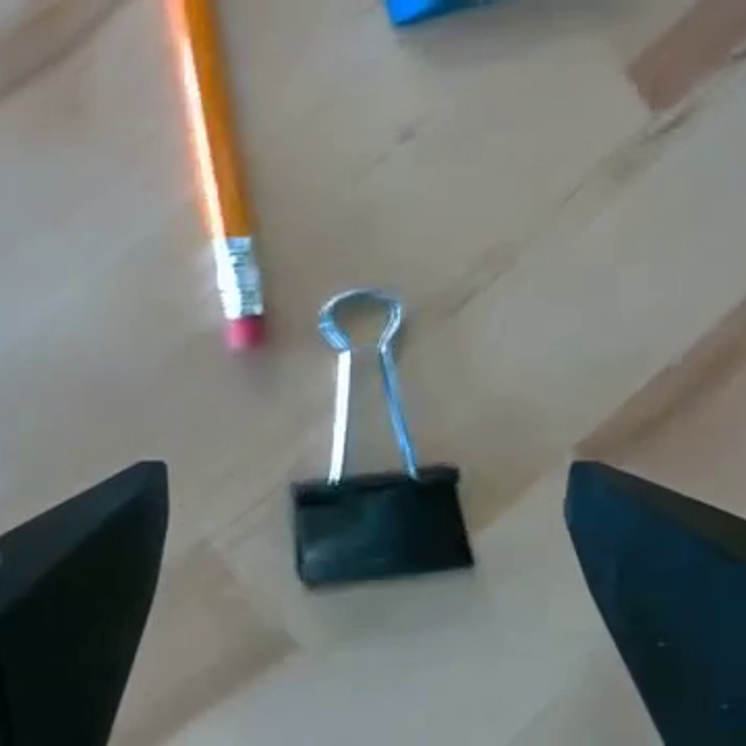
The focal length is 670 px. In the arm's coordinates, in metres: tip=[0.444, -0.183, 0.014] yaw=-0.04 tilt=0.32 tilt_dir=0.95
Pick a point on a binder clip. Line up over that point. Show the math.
Binder clip: pixel (380, 529)
Where the gripper would land: (344, 457)
Gap right in the picture ≈ 0.006 m
Gap up in the picture ≈ -0.014 m
Picture right, in the arm's axes = (cos(yaw), sin(yaw)) = (cos(-0.04), sin(-0.04)) = (0.999, -0.040)
Picture up, in the arm's axes = (-sin(yaw), cos(yaw)) = (0.040, 0.999)
Move = gap right × picture right + gap up × picture up = 0.006 × (0.999, -0.040) + (-0.014) × (0.040, 0.999) = (0.005, -0.014) m
New position = tip + move = (0.444, -0.183) + (0.005, -0.014) = (0.449, -0.197) m
Distance to move = √(0.005² + (-0.014)²) = 0.015 m
Already lined up (within 0.02 m)? 0.015 < 0.02, so yes
